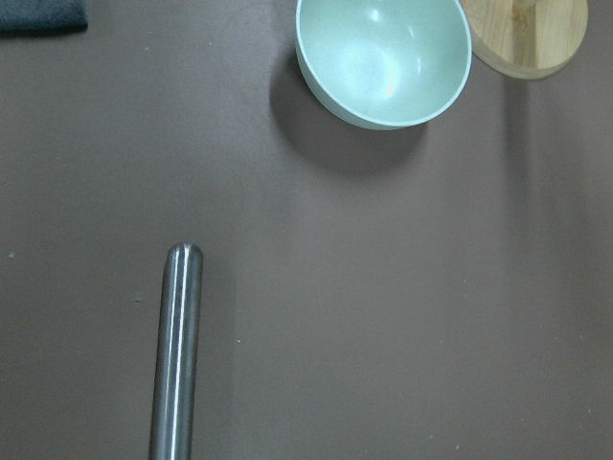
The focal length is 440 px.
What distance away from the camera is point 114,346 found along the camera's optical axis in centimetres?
29.6

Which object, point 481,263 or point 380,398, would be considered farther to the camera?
point 481,263

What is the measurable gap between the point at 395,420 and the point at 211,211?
21.1 cm

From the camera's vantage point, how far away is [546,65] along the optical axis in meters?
0.40

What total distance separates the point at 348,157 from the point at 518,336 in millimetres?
209

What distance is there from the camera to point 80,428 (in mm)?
286

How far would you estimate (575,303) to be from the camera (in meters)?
0.39

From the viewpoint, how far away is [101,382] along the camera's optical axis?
11.48 inches

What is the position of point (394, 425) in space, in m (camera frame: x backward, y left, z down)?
(-0.339, -0.066, 0.151)

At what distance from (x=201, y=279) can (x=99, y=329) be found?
7.4 centimetres

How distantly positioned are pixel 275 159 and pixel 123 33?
0.465ft

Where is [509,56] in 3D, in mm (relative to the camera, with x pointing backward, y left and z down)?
(-393, -179, -153)

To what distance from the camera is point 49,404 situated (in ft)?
0.93

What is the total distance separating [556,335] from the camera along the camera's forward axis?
384 mm

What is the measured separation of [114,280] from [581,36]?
0.46 m

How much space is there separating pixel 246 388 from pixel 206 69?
0.23 meters

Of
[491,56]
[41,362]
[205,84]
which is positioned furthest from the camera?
[491,56]

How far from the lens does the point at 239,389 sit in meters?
0.31

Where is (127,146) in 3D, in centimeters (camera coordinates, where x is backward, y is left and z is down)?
(-31.2, 12.7, -5.8)

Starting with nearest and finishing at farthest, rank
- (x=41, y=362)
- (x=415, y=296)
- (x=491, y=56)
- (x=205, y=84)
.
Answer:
(x=41, y=362)
(x=205, y=84)
(x=415, y=296)
(x=491, y=56)

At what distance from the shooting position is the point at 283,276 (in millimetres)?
329

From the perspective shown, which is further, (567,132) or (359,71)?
(567,132)

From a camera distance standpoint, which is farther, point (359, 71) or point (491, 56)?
point (491, 56)
